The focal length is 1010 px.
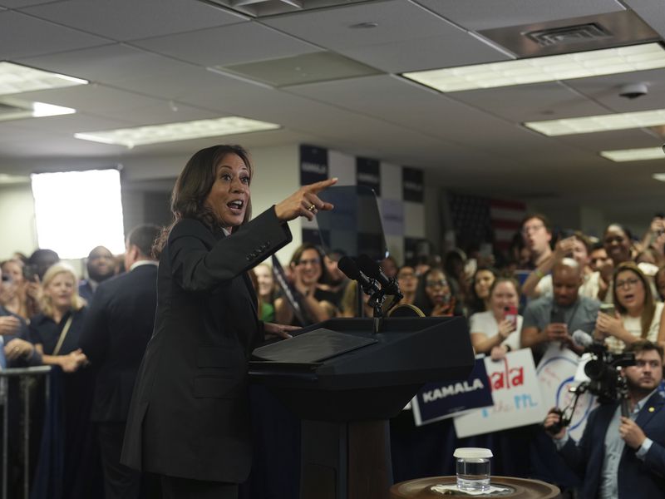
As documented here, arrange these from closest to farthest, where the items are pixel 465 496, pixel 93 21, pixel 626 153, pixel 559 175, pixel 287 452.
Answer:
1. pixel 465 496
2. pixel 287 452
3. pixel 93 21
4. pixel 626 153
5. pixel 559 175

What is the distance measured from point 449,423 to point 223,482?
8.85ft

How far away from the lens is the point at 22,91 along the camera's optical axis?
271 inches

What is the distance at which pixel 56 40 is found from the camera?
5.38 metres

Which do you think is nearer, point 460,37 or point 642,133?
point 460,37

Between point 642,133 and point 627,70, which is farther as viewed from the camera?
point 642,133

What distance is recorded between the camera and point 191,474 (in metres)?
2.28

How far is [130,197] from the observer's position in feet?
39.2

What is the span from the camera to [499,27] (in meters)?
5.42

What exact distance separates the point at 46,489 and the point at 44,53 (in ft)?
7.95

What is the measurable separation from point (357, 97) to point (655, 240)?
345 cm

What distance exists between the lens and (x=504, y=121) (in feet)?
28.2

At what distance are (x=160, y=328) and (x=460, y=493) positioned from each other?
79 centimetres

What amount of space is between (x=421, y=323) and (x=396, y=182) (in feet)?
31.8

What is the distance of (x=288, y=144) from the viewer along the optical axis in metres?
9.83

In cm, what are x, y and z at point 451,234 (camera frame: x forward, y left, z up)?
(1414, -167, 22)

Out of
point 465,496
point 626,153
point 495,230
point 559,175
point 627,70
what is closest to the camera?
point 465,496

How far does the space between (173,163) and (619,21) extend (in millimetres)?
6034

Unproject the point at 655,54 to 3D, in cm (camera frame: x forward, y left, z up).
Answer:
(621, -197, 119)

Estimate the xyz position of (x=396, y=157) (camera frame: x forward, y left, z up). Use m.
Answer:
(11.01, -0.69, 1.00)

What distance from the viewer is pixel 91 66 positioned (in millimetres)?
6041

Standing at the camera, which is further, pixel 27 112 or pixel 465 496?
pixel 27 112

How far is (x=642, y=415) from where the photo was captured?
398 centimetres
